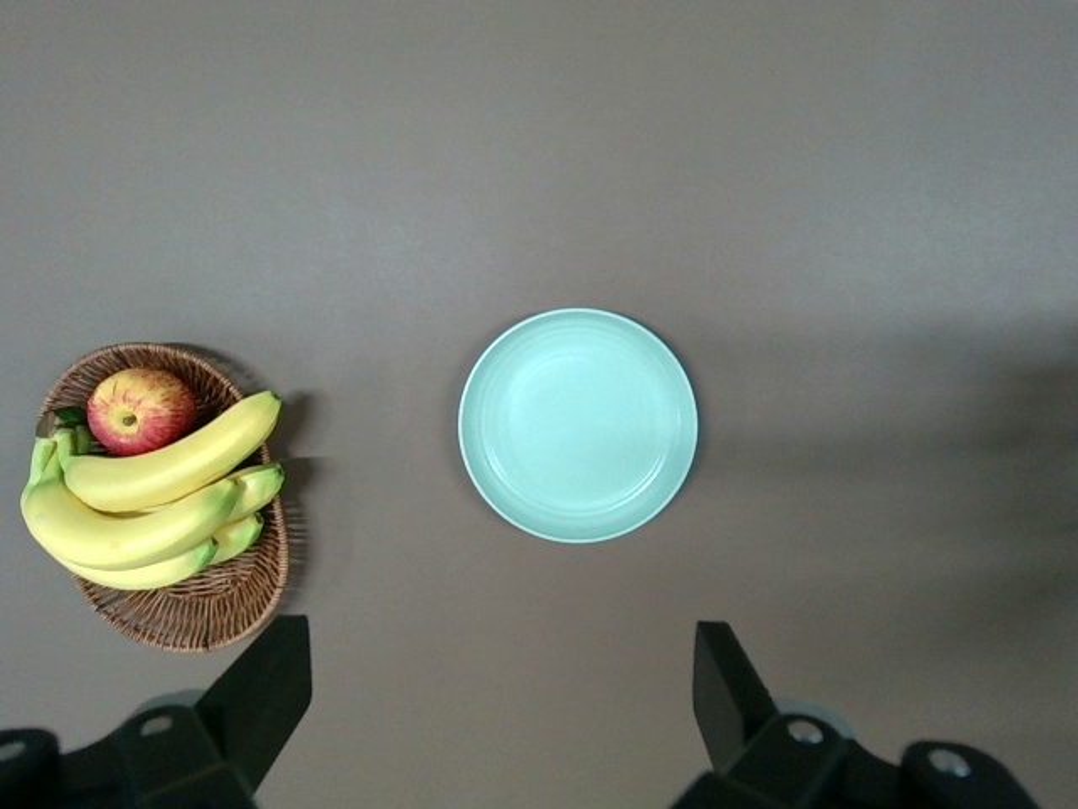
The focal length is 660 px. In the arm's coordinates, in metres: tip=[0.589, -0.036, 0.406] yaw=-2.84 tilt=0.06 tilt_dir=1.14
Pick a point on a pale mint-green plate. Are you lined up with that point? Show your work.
Pale mint-green plate: pixel (576, 423)
Where the gripper would land: (550, 423)
Offset right in the image ~ 0.022 m
Offset up in the image ~ -0.001 m
Image right, in the arm's axes = (cos(yaw), sin(yaw)) = (cos(-2.84), sin(-2.84)) = (-0.955, -0.297)
Image up, in the arm's axes = (-sin(yaw), cos(yaw)) = (0.297, -0.955)
Move = offset right * image right + offset up * image up = 0.022 * (-0.955, -0.297) + (-0.001) * (0.297, -0.955) = (-0.021, -0.006) m
Target = tip + move = (0.589, -0.036) + (-0.021, -0.006) = (0.568, -0.042) m
Length of the move = sqrt((-0.021)**2 + (-0.006)**2) = 0.022 m
Lined up (within 0.02 m)? 0.022 >= 0.02, so no
